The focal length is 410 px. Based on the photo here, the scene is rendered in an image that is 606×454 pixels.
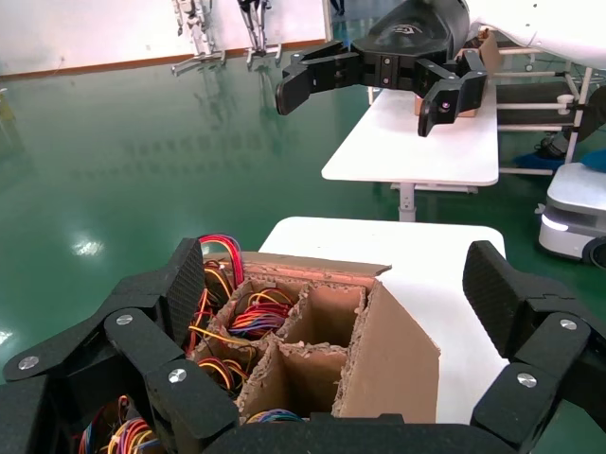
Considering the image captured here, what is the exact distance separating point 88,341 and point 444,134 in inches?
69.63

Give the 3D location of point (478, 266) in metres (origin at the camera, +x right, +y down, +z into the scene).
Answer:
(0.062, 0.014, 0.143)

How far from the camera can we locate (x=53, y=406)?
3.46 inches

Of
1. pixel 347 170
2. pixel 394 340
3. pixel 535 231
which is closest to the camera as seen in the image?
pixel 394 340

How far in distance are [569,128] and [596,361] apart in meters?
2.55

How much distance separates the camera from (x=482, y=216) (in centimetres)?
222.4

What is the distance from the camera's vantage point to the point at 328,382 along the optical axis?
17.41 inches

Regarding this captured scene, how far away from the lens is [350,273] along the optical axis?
501 mm

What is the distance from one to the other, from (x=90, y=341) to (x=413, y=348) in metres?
0.42

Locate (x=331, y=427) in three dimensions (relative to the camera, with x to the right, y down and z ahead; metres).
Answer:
(0.005, 0.034, 0.069)

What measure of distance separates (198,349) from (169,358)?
15.26 inches

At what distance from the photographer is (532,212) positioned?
2.20 metres

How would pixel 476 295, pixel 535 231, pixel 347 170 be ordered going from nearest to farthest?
1. pixel 476 295
2. pixel 347 170
3. pixel 535 231

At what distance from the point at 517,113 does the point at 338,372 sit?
2382 millimetres

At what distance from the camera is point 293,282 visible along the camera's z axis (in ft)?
1.71

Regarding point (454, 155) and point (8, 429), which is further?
point (454, 155)

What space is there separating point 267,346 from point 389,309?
0.469ft

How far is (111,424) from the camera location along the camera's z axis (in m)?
0.40

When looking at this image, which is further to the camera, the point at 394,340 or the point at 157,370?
the point at 394,340

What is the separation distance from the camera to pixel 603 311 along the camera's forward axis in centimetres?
156.8

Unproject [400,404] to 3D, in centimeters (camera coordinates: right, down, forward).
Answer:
(9.6, 17.5, 40.1)

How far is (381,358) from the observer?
410mm
